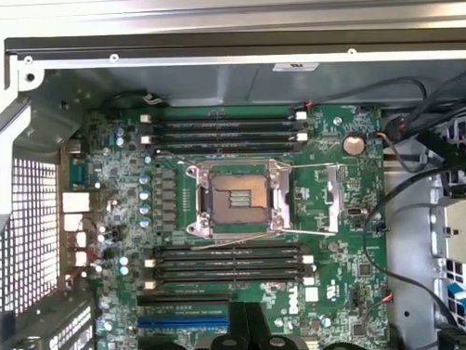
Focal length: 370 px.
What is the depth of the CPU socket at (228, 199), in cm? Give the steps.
Physical size ≈ 8.6 cm
Endpoints: (196, 199), (285, 199)
Size in the image = 285 − 196 = 89 px
Depth = focal length × physical size ÷ size in the image = 370 × 8.6 ÷ 89 = 35.8 cm
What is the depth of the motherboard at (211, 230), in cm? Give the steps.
Physical size ≈ 28.4 cm
Endpoints: (67, 238), (364, 222)
Size in the image = √((364 − 67)² + (238 − 222)²) = 297 px
Depth = focal length × physical size ÷ size in the image = 370 × 28.4 ÷ 297 = 35.4 cm
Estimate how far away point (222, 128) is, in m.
0.360
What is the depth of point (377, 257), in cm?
35.6
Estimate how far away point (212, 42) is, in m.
0.210
